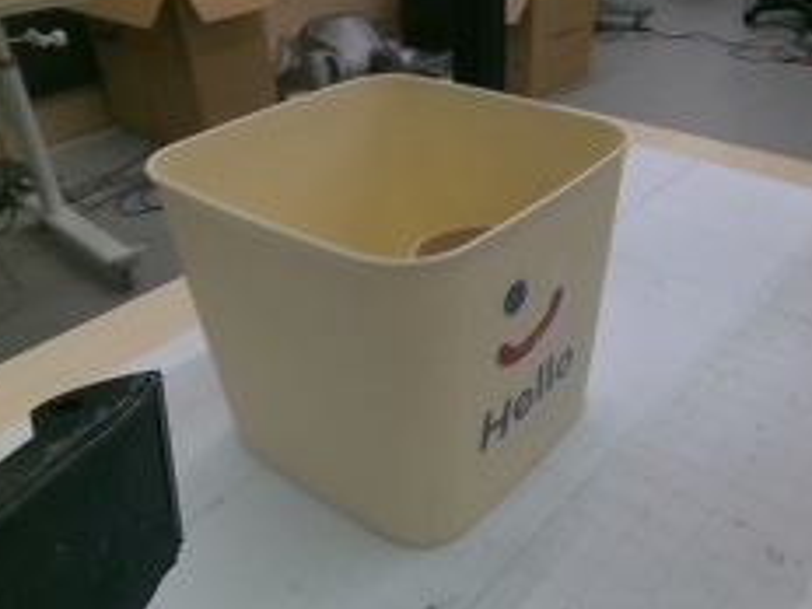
The width of the bin is 18 centimeters.
